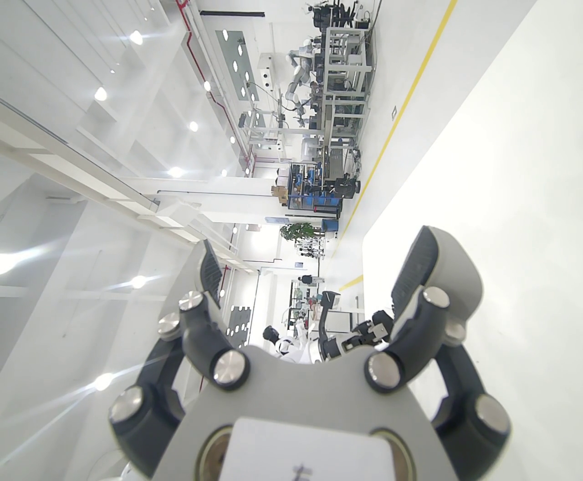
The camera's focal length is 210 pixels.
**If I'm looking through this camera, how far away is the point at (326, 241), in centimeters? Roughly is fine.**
About 683cm from the camera.

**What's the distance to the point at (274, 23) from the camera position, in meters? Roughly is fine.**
Its depth is about 4.17m.

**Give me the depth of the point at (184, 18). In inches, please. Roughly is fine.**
Around 153in.

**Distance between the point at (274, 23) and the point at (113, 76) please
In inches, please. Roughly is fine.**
Approximately 123in.

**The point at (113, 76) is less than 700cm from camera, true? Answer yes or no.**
yes

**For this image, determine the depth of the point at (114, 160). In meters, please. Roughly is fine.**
Roughly 3.29m from the viewpoint.

